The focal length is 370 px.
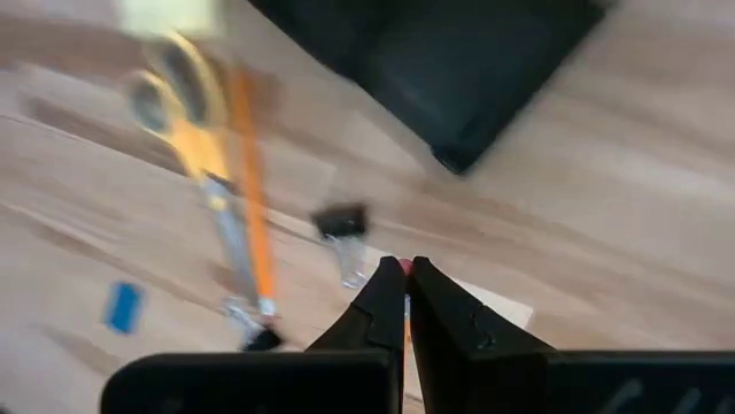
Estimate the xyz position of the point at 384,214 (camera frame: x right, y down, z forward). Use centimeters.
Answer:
(0.6, 0.4, 23.4)

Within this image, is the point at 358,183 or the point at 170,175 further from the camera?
the point at 170,175

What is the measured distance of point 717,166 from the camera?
7.16 inches

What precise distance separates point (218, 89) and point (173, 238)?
12.1cm

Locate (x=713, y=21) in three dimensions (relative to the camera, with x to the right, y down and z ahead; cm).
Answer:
(15.8, -8.7, 17.3)

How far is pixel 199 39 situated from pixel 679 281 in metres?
0.32

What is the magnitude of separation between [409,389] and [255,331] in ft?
0.39

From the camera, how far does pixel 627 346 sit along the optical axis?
209 millimetres

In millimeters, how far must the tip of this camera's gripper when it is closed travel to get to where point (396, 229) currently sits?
124

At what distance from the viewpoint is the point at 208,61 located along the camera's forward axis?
248 millimetres

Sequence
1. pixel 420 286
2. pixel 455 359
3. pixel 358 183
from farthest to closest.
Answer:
pixel 358 183
pixel 420 286
pixel 455 359

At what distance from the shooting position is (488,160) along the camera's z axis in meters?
0.21

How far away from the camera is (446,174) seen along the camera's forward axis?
219mm

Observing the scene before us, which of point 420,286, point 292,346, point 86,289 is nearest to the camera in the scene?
point 420,286

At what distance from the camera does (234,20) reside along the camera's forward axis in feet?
0.79

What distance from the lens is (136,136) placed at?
0.28 m

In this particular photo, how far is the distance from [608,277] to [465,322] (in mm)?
179

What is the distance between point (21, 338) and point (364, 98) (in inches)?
16.32

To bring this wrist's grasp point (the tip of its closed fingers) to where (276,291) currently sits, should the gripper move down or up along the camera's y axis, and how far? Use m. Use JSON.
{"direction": "down", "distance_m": 0.042}

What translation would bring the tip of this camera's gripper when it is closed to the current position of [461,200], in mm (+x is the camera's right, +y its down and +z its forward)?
(40, -23, 110)

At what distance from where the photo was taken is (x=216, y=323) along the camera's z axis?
28.8cm

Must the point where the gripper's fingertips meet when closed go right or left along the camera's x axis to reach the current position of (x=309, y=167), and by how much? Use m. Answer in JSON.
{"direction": "left", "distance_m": 0.053}

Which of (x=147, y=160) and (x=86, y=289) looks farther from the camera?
(x=86, y=289)

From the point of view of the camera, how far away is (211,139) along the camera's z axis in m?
0.25

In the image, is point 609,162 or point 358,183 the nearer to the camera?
point 609,162

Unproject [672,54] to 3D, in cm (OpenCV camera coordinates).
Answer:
(14.5, -7.4, 17.9)

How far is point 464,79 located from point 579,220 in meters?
0.10
